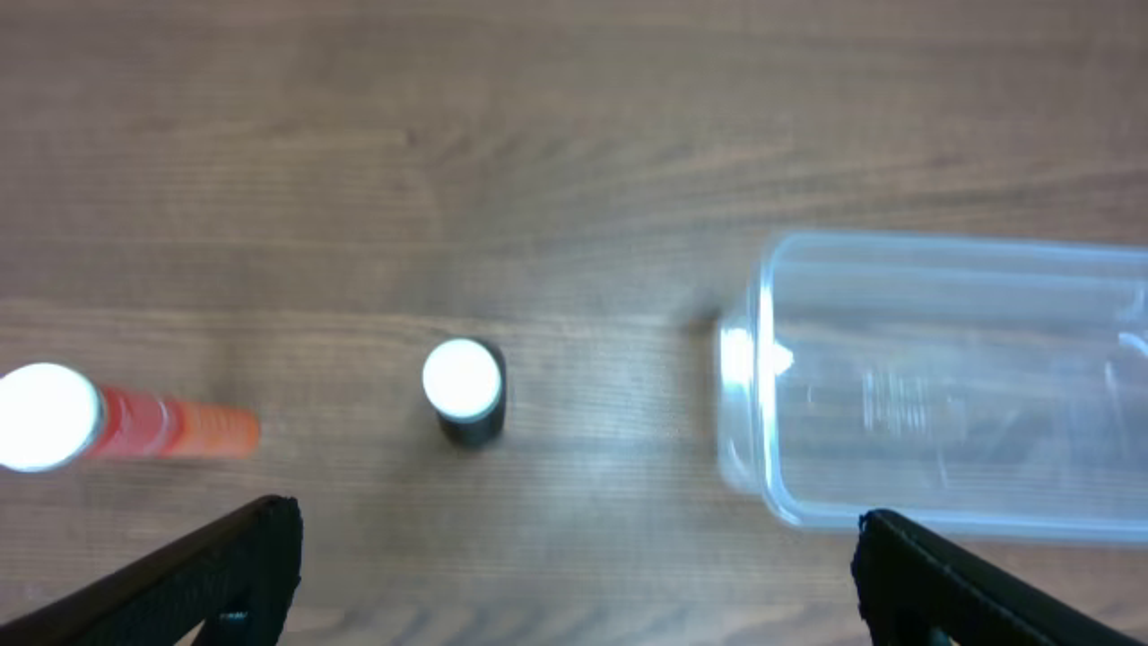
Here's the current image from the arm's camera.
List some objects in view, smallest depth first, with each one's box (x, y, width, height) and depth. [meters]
1. orange bottle with white cap: [0, 364, 260, 108], 0.193 m
2. black bottle with white cap: [422, 337, 86, 112], 0.229 m
3. clear plastic container: [718, 231, 430, 311], 0.359 m

